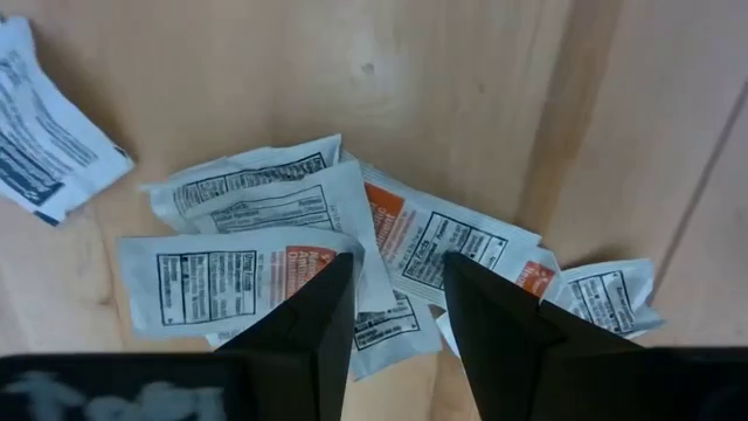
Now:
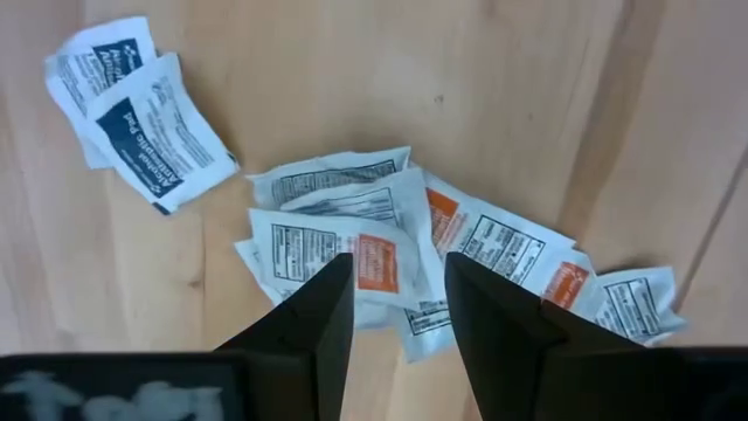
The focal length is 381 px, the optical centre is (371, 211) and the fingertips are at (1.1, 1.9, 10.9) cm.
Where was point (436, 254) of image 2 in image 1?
[381, 259]
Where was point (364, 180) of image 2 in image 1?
[288, 179]
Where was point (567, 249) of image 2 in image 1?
[532, 247]
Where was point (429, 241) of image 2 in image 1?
[373, 245]
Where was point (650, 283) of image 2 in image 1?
[625, 276]
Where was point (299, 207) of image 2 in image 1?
[210, 212]
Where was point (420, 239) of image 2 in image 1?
[361, 243]
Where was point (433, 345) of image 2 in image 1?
[380, 359]
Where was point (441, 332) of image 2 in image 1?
[389, 344]
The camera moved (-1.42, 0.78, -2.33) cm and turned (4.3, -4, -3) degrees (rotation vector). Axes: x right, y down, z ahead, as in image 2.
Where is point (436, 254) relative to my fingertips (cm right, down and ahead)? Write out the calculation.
Match in image 1: (381, 259)
Lens distortion: small
Corrected for the turn = (381, 259) rotated by (-4.3, 4, 3) degrees = (405, 290)
Shift in y = 290 - 254 = 36 px
Pixels from centre = 290 - 211 = 79 px
Depth = (focal length * move down - pixels from centre * move ahead) / shift = (381 * 0.78 - 79 * (-2.33)) / 36 = (297.18 - (-184.07)) / 36 = 481.25 / 36 = 13.4 cm
Right of the camera = (x - centre x) * depth / focal length = (436 - 371) * 13.4 / 381 = 2.3 cm
Down from the camera = (y - centre y) * depth / focal length = (254 - 211) * 13.4 / 381 = 1.5 cm
From the fingertips = (right, down, depth) - fingertips = (2.3, 1.5, 13.4) - (1.1, 1.9, 10.9) = (1.2, -0.4, 2.5) cm
Would closing now pinch that exact spot? no
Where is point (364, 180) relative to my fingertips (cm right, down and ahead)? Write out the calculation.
Match in image 1: (288, 179)
Lens distortion: small
Corrected for the turn = (288, 179) rotated by (-4.3, 4, 3) degrees = (317, 204)
Shift in x = 317 - 364 = -47 px
Pixels from centre = 317 - 371 = -54 px
Depth = (focal length * move right - pixels from centre * move ahead) / shift = (381 * (-1.42) - (-54) * (-2.33)) / (-47) = (-541.02 - 125.82) / (-47) = -666.84 / (-47) = 14.2 cm
Right of the camera = (x - centre x) * depth / focal length = (364 - 371) * 14.2 / 381 = -0.3 cm
Down from the camera = (y - centre y) * depth / focal length = (180 - 211) * 14.2 / 381 = -1.2 cm
From the fingertips = (right, down, depth) - fingertips = (-0.3, -1.2, 14.2) - (1.1, 1.9, 10.9) = (-1.4, -3.1, 3.3) cm
Would closing now pinch that exact spot? no
